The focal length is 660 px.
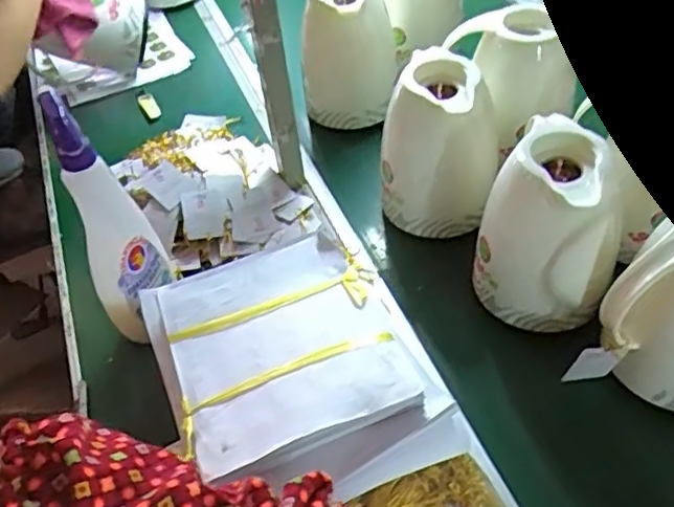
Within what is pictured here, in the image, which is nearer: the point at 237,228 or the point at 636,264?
the point at 636,264

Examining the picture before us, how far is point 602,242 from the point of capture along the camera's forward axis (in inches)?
25.11

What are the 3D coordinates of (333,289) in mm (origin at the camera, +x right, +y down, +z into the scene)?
(-3, 34, 625)

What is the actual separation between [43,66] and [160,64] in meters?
0.171

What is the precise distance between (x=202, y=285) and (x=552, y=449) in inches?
18.29

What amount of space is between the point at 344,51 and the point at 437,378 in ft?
1.425

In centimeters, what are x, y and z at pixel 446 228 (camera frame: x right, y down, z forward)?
(13.3, -3.0, 79.9)

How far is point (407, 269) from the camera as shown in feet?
2.648

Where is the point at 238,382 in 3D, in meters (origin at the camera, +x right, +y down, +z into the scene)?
(-0.083, 0.109, 0.554)

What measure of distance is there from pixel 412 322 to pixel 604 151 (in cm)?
27.1

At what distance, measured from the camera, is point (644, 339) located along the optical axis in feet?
2.049

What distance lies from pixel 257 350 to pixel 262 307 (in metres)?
0.053

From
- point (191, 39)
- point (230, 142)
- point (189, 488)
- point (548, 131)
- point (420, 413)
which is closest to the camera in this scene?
point (189, 488)

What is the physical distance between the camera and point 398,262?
819 mm

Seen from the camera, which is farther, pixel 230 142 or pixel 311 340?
pixel 230 142

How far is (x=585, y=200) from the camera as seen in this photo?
1.942ft

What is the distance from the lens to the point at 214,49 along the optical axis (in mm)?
992

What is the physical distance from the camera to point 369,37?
865 millimetres

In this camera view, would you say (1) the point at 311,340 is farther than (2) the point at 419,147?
No

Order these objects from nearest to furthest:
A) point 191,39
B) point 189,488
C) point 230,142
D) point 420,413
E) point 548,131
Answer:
1. point 189,488
2. point 420,413
3. point 548,131
4. point 230,142
5. point 191,39

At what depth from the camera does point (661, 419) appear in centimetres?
73.8

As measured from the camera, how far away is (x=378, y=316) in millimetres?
598

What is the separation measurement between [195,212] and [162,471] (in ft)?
1.562
